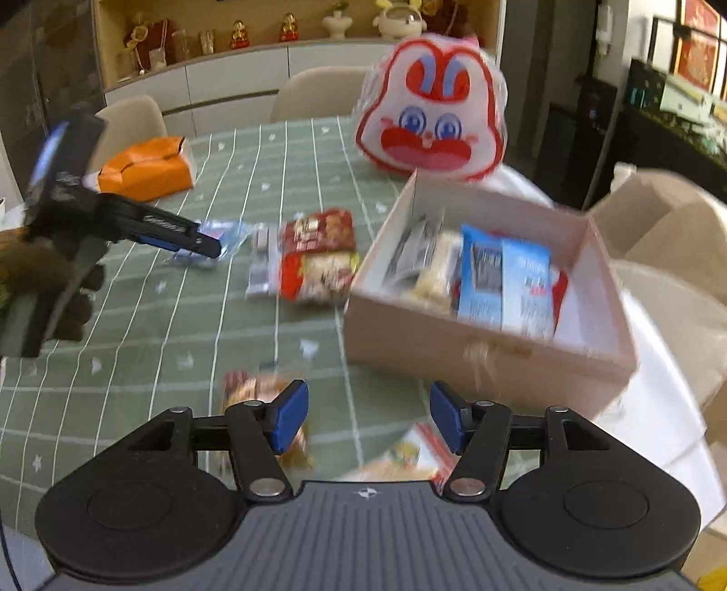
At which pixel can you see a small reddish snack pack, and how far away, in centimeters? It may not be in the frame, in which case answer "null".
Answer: 248,387, 20.5 cm
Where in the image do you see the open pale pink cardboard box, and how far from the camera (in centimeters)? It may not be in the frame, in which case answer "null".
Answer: 482,359, 18.2 cm
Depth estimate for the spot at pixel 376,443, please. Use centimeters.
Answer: 20.2 cm.
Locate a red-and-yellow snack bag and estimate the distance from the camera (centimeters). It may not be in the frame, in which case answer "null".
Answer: 318,257, 30.5 cm
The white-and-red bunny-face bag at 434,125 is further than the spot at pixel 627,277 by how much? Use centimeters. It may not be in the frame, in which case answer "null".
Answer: 6.3 cm.
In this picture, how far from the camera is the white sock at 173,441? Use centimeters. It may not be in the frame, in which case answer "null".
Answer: null
